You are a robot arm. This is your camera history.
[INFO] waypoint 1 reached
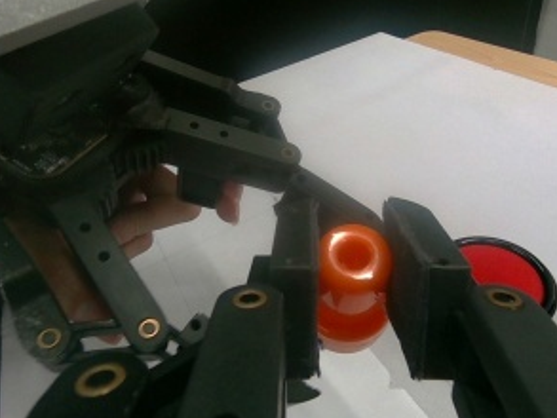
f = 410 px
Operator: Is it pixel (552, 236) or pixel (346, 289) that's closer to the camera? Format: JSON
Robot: {"answer": "pixel (346, 289)"}
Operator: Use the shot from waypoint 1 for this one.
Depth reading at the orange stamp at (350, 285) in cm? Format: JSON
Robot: {"answer_cm": 8.8}
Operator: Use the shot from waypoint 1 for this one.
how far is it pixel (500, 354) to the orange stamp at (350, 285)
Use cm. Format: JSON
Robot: {"answer_cm": 3.7}
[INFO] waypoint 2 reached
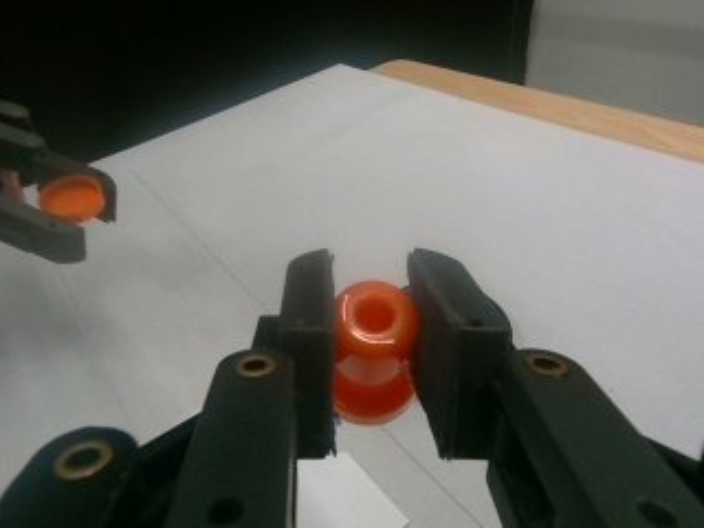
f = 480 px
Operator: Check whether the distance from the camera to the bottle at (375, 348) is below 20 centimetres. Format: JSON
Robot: {"answer": true}
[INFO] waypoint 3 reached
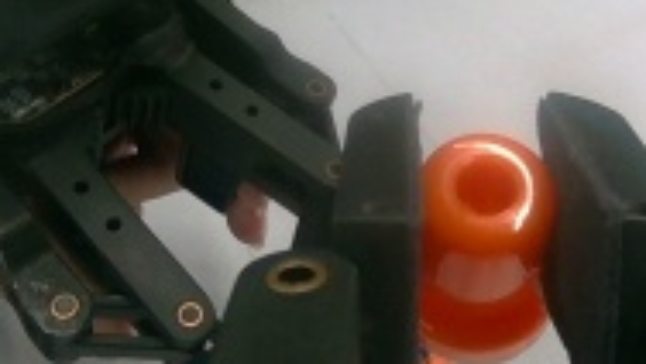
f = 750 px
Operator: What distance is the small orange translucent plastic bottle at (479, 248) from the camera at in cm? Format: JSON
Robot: {"answer_cm": 9.0}
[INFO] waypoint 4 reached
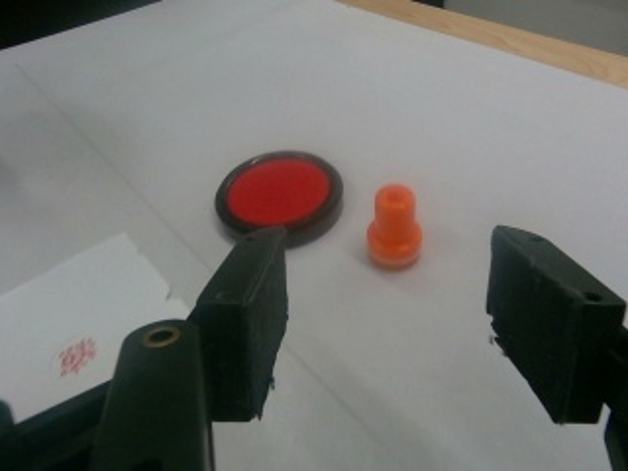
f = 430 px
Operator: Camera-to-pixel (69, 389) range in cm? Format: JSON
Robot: {"answer_cm": 18.1}
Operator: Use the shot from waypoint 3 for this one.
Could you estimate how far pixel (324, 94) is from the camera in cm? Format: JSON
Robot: {"answer_cm": 17.9}
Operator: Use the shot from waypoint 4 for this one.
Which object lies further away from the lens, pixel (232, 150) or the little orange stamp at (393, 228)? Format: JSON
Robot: {"answer": "pixel (232, 150)"}
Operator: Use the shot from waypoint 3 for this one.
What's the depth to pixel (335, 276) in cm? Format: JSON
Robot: {"answer_cm": 7.1}
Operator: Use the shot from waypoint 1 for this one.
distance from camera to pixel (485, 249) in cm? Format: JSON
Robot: {"answer_cm": 23.1}
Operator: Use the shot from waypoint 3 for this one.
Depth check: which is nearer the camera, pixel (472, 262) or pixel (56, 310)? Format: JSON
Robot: {"answer": "pixel (472, 262)"}
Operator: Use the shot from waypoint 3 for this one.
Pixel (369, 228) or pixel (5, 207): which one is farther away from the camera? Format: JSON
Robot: {"answer": "pixel (5, 207)"}
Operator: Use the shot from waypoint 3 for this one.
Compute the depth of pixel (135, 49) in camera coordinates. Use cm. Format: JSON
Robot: {"answer_cm": 16.2}
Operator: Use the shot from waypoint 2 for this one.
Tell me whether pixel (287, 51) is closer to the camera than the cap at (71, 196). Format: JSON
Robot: {"answer": false}
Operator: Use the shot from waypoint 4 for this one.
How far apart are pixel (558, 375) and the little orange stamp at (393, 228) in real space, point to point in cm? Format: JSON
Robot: {"answer_cm": 11.9}
